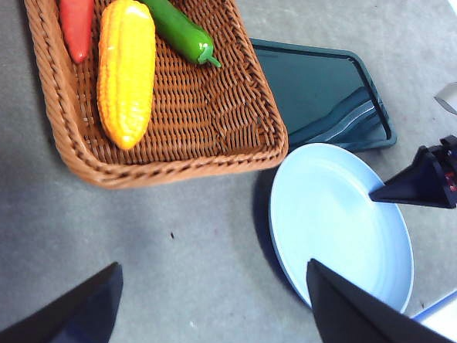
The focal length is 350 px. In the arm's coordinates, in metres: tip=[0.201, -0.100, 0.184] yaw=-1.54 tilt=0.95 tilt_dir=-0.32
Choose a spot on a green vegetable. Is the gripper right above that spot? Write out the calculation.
Green vegetable: at (181, 32)
Going straight down, the gripper lands at: (117, 331)
Offset right in the image: about 0.013 m
Offset up in the image: about 0.265 m
Image right, in the arm's axes = (cos(yaw), sin(yaw)) = (cos(-1.54), sin(-1.54)) = (0.031, -1.000)
Image up, in the arm's axes = (-sin(yaw), cos(yaw)) = (1.000, 0.031)
Move = offset right * image right + offset up * image up = 0.013 * (0.031, -1.000) + 0.265 * (1.000, 0.031) = (0.265, -0.005) m
Goal = tip + move = (0.201, -0.100) + (0.265, -0.005) = (0.466, -0.105) m
Distance to move = sqrt(0.265^2 + (-0.005)^2) = 0.265 m
Lined up (within 0.02 m)? 0.265 >= 0.02, so no
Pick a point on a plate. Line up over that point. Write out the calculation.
Plate: at (333, 224)
Going straight down, the gripper lands at: (117, 331)
Offset right in the image: about 0.227 m
Offset up in the image: about 0.124 m
Image right, in the arm's axes = (cos(yaw), sin(yaw)) = (cos(-1.54), sin(-1.54)) = (0.031, -1.000)
Image up, in the arm's axes = (-sin(yaw), cos(yaw)) = (1.000, 0.031)
Move = offset right * image right + offset up * image up = 0.227 * (0.031, -1.000) + 0.124 * (1.000, 0.031) = (0.131, -0.223) m
Goal = tip + move = (0.201, -0.100) + (0.131, -0.223) = (0.332, -0.323) m
Distance to move = sqrt(0.131^2 + (-0.223)^2) = 0.259 m
Lined up already (within 0.02 m)? 0.259 >= 0.02, so no
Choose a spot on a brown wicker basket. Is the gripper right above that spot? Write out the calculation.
Brown wicker basket: at (195, 165)
Going straight down, the gripper lands at: (117, 331)
Offset right in the image: about 0.028 m
Offset up in the image: about 0.108 m
Image right, in the arm's axes = (cos(yaw), sin(yaw)) = (cos(-1.54), sin(-1.54)) = (0.031, -1.000)
Image up, in the arm's axes = (-sin(yaw), cos(yaw)) = (1.000, 0.031)
Move = offset right * image right + offset up * image up = 0.028 * (0.031, -1.000) + 0.108 * (1.000, 0.031) = (0.109, -0.025) m
Goal = tip + move = (0.201, -0.100) + (0.109, -0.025) = (0.310, -0.125) m
Distance to move = sqrt(0.109^2 + (-0.025)^2) = 0.112 m
Lined up (within 0.02 m)? 0.112 >= 0.02, so no
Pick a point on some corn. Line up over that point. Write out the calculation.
Corn: at (126, 71)
Going straight down, the gripper lands at: (117, 331)
Offset right in the image: about -0.032 m, after correcting for the viewing angle (in raw pixels, the point is right of the landing spot)
Offset up in the image: about 0.180 m
Image right, in the arm's axes = (cos(yaw), sin(yaw)) = (cos(-1.54), sin(-1.54)) = (0.031, -1.000)
Image up, in the arm's axes = (-sin(yaw), cos(yaw)) = (1.000, 0.031)
Move = offset right * image right + offset up * image up = -0.032 * (0.031, -1.000) + 0.180 * (1.000, 0.031) = (0.179, 0.038) m
Goal = tip + move = (0.201, -0.100) + (0.179, 0.038) = (0.380, -0.062) m
Distance to move = sqrt(0.179^2 + 0.038^2) = 0.183 m
Lined up already (within 0.02 m)? 0.183 >= 0.02, so no
